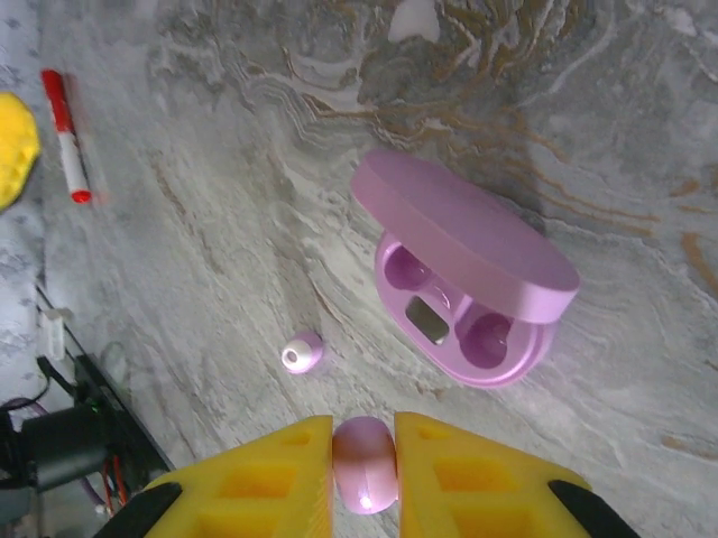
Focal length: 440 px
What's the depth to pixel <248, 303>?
0.231 meters

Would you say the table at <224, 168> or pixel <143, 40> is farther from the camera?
pixel <143, 40>

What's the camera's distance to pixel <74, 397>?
0.457 meters

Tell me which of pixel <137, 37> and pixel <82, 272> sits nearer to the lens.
pixel <137, 37>

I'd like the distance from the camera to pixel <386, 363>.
0.168 meters

